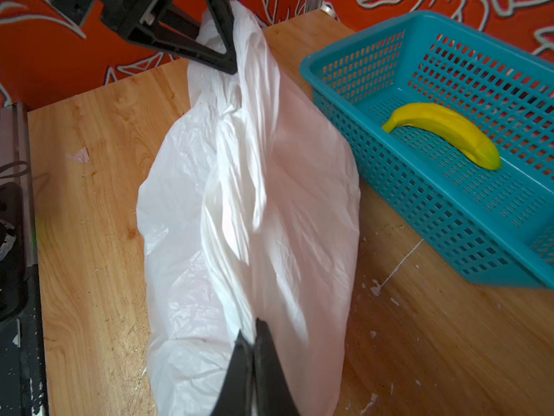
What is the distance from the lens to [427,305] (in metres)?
0.277

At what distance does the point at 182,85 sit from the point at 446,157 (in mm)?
480

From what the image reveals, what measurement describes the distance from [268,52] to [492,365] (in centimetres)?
33.6

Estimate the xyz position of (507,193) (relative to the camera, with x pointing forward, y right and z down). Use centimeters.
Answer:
(35.0, 31.1, -1.9)

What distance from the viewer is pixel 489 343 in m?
0.264

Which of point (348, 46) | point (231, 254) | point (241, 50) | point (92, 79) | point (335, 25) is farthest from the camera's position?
point (335, 25)

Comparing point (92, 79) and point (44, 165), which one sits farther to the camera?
point (92, 79)

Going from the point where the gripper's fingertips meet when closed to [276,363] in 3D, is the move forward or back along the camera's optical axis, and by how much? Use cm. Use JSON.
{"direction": "back", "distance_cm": 2.3}

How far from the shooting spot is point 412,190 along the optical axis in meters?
0.269

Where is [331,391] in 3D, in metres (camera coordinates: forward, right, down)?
(0.129, 0.028, 0.091)

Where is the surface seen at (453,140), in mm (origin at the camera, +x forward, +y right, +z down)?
(377, 263, -96)

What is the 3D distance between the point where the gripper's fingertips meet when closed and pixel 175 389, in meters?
0.064

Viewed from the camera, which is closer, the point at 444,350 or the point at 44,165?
the point at 444,350

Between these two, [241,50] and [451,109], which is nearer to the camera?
[241,50]

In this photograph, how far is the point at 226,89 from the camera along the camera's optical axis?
168 millimetres

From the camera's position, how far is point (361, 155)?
1.025ft

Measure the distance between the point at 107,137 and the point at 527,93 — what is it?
0.629 metres

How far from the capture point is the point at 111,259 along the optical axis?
0.912 feet

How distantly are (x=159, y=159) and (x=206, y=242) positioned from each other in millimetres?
113

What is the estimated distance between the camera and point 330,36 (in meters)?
0.551

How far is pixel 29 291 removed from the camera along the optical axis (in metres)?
0.257

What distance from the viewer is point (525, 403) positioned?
0.797 feet

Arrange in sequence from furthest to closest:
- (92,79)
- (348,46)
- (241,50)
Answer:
1. (92,79)
2. (348,46)
3. (241,50)

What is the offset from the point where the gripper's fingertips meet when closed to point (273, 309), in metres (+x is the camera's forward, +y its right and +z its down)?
(0.011, 0.008, -0.005)

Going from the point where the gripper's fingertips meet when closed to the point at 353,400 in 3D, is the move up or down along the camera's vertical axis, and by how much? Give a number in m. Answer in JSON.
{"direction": "down", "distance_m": 0.121}

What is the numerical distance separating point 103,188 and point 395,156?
388 millimetres
